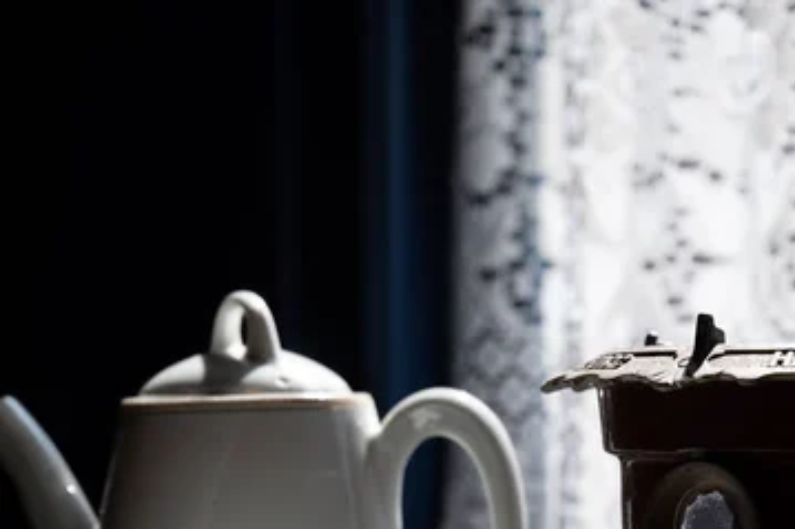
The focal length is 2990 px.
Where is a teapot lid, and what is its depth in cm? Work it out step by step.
Position in the image: (244, 359)
Edges: (149, 379), (348, 386)
Size in pixels = sqrt((348 - 149)**2 + (386 - 379)**2) = 199 px
True size ~ 8.2 cm
Depth = focal length * true size / size in pixels = 2990 * 8.2 / 199 = 123.2 cm
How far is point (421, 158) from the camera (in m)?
1.567
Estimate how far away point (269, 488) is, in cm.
120.3
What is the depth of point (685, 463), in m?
1.073
